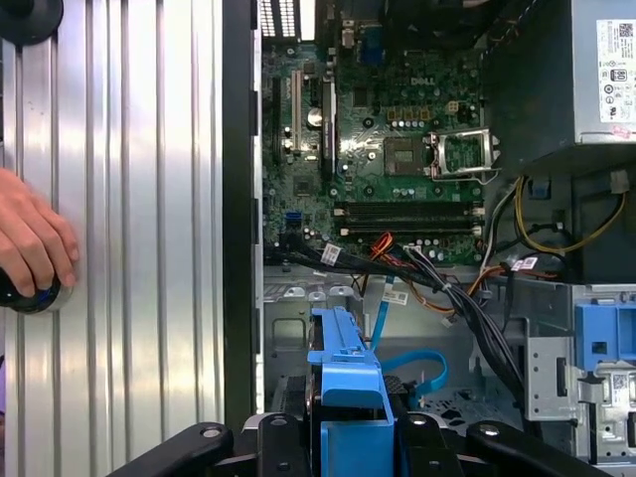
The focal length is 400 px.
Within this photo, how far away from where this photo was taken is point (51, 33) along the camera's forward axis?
17.35 inches

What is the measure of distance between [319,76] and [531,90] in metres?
0.21

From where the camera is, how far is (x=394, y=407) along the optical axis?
4.81 inches

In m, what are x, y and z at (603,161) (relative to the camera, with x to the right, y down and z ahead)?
(0.260, -0.073, 0.351)

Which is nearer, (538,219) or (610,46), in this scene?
(610,46)

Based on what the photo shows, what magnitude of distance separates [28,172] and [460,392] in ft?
1.79

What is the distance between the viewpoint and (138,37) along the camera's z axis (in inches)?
17.49

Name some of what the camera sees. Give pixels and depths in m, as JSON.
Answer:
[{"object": "ribbed table", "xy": [139, 150], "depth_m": 0.442}]

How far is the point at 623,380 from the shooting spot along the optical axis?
11.16 inches

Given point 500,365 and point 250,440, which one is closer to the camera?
point 250,440

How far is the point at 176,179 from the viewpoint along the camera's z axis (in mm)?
443

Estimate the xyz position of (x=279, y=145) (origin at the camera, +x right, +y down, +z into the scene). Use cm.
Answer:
(-3.8, -10.4, 42.2)

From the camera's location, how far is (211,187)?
44.3 cm

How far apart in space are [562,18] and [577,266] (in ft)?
0.81

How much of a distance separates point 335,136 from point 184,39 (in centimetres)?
23.2

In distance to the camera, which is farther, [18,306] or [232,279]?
[18,306]

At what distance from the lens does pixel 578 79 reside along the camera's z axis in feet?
0.96

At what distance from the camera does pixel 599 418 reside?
0.934 ft
